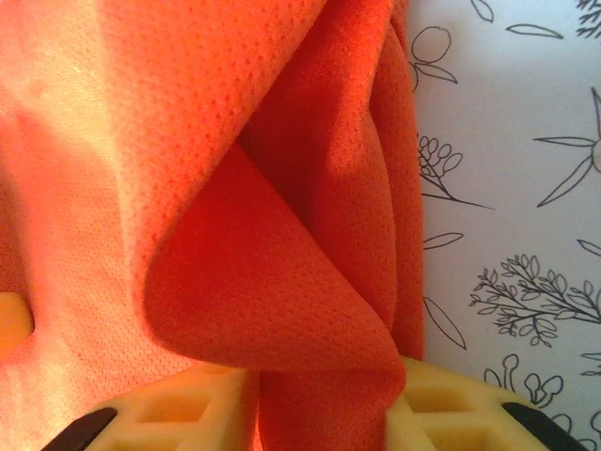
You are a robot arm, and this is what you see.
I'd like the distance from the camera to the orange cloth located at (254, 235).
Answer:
70 millimetres.
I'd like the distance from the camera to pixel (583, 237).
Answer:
68 millimetres.
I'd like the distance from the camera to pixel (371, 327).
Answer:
67 millimetres.
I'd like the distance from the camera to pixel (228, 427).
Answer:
60 millimetres.
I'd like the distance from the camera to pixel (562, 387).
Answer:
72 millimetres.
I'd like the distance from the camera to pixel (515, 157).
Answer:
74 millimetres.
